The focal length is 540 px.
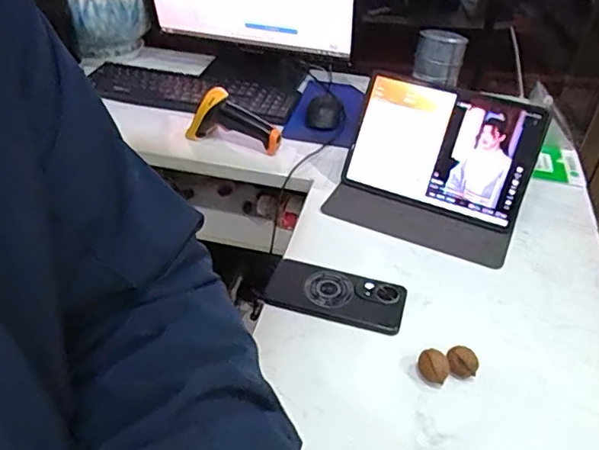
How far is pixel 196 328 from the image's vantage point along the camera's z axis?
0.27 metres

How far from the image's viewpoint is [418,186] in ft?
2.64

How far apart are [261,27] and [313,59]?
0.14m

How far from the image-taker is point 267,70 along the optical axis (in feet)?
3.48

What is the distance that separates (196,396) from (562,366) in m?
0.49

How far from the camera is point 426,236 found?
754 millimetres

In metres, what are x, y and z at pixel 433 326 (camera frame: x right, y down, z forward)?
(0.157, 0.120, 0.640)

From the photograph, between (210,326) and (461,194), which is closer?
(210,326)

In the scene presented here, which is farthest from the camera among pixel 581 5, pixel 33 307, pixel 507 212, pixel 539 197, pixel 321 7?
pixel 581 5

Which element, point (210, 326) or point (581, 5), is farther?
point (581, 5)

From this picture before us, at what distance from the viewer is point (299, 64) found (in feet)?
3.71

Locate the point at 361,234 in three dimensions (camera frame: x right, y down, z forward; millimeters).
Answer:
(87, 13, 759)

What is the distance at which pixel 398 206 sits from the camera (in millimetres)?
797

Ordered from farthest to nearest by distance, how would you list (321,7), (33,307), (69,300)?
(321,7) → (69,300) → (33,307)

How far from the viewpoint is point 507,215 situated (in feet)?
2.49

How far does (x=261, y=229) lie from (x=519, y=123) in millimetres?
524

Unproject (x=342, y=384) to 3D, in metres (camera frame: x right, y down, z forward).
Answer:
(0.045, 0.167, 0.571)

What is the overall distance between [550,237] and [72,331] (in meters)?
0.68

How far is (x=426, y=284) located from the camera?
2.248 ft

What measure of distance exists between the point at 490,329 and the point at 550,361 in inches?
2.78

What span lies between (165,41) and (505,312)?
83.4cm

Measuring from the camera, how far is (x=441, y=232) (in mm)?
761

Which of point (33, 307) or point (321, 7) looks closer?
point (33, 307)
